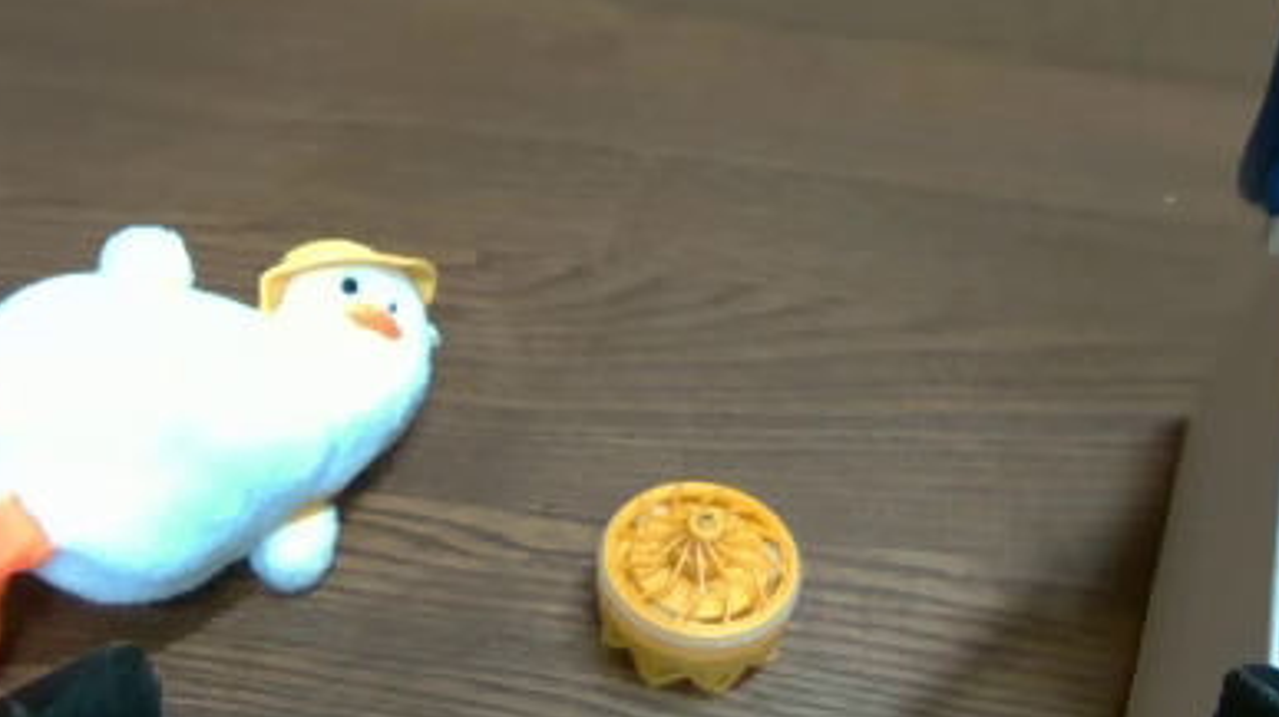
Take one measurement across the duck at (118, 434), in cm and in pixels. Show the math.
True span ≈ 8.0 cm
Edge pixels: (65, 274), (173, 597)
Span in pixels = √((173 - 65)² + (597 - 274)²) = 341 px
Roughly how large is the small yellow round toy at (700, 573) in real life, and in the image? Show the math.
True span ≈ 5.4 cm
Edge pixels: (700, 484), (700, 688)
Span in pixels = 688 - 484 = 204 px
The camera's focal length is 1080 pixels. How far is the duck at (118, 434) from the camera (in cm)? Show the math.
Distance = focal length × true span / span in pixels = 1080 × 8.0 / 341 = 25.3 cm
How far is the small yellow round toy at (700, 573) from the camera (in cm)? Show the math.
Distance = focal length × true span / span in pixels = 1080 × 5.4 / 204 = 28.6 cm
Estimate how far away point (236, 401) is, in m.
0.251
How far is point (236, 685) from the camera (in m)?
0.256
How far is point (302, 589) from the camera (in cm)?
27.8
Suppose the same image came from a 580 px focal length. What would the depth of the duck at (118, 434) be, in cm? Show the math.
Distance = focal length × true span / span in pixels = 580 × 8.0 / 341 = 13.6 cm
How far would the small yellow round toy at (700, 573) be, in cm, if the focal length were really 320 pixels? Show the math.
Distance = focal length × true span / span in pixels = 320 × 5.4 / 204 = 8.5 cm
